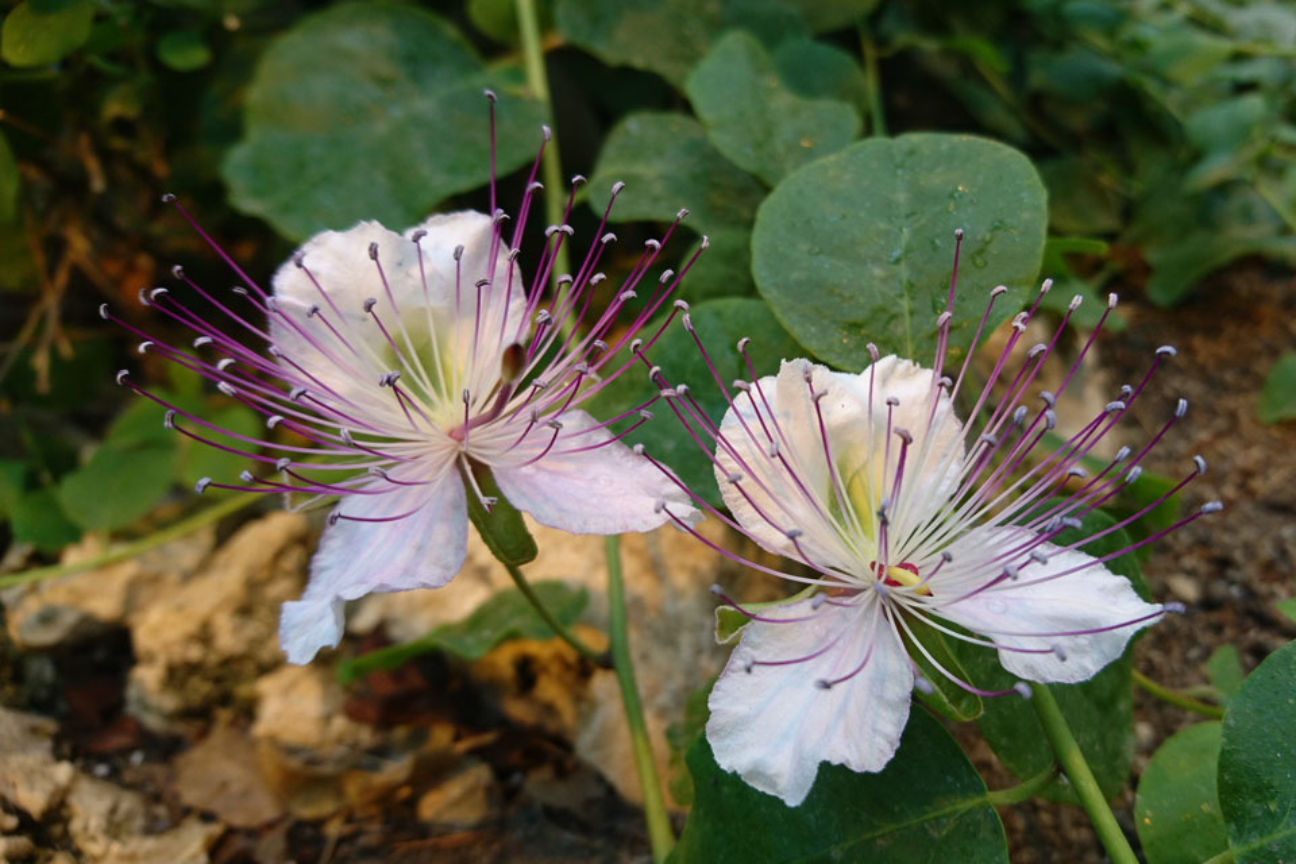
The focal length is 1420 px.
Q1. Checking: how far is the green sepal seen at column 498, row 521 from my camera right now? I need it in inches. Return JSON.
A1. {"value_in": 8.7}

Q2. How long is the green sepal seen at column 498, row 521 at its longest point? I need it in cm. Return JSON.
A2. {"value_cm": 1.7}

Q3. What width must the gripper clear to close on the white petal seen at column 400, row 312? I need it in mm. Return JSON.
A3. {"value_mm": 41}

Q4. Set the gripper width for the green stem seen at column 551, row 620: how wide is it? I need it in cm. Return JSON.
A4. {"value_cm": 0.2}

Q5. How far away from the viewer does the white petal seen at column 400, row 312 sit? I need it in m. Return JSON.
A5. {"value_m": 0.237}

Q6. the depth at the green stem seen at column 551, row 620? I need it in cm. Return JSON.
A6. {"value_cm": 25.0}

